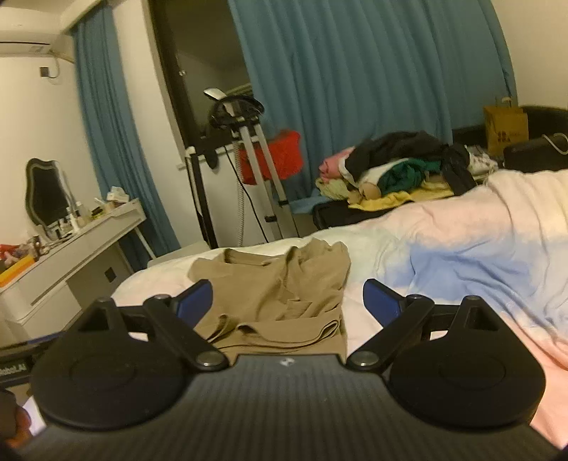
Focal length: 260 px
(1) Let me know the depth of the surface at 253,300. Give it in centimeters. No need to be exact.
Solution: roughly 40 cm
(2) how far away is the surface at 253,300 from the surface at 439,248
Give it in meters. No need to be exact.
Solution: roughly 0.33 m
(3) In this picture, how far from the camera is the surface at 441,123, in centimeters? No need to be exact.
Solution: roughly 131 cm
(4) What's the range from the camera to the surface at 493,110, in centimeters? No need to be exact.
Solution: roughly 110 cm
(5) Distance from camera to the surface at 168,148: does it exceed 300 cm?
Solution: no
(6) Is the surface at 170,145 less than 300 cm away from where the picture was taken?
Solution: yes
